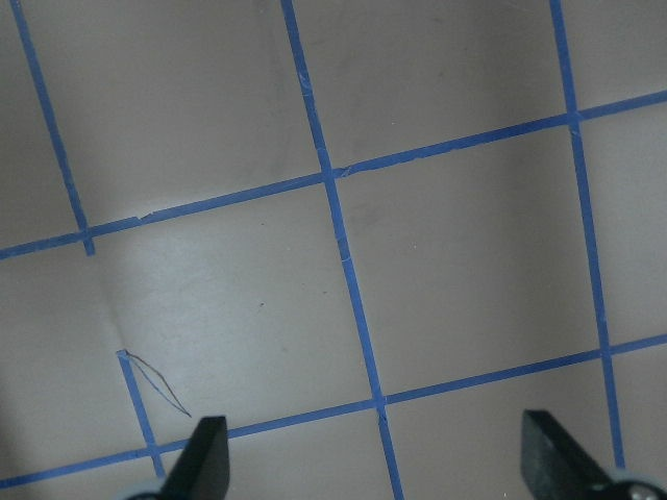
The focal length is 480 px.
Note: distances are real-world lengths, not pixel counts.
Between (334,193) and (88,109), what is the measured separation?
246mm

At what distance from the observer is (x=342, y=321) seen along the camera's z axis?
1.619 feet

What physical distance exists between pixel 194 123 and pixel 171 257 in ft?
0.437

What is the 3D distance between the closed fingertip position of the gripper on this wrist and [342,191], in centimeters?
33.1

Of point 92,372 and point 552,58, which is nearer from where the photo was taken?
point 552,58

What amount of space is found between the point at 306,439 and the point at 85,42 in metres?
0.448

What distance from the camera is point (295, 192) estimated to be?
18.55 inches

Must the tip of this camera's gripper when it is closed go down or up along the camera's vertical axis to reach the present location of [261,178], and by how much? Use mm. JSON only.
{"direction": "up", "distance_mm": 127}

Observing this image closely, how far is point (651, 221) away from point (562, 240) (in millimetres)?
89

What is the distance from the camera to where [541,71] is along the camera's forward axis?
17.79 inches

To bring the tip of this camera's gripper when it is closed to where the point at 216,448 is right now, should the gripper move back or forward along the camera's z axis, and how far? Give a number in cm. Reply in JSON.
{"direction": "back", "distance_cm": 2.9}

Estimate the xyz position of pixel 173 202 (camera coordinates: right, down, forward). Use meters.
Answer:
(-0.158, -0.046, 0.473)

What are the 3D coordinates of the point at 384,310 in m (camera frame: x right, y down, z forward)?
(0.049, 0.062, 0.491)

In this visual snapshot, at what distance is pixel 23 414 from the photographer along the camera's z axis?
20.13 inches

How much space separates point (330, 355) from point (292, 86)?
26.8 centimetres

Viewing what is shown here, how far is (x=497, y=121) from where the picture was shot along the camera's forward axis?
0.459 metres

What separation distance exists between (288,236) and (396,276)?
115mm

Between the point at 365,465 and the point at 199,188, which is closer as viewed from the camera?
the point at 199,188

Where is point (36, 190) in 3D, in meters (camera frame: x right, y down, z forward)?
(-0.291, -0.059, 0.471)

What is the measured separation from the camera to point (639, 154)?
0.464 m

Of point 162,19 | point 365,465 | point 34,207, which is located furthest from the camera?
point 365,465

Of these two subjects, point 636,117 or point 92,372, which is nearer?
point 636,117

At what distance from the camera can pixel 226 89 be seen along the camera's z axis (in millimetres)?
455

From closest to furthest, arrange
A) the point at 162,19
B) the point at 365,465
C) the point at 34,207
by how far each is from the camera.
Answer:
the point at 162,19 → the point at 34,207 → the point at 365,465

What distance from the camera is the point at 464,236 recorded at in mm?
479

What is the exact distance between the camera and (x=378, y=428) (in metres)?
0.513

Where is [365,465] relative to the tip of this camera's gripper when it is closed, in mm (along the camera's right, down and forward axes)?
(20, 173, 360)
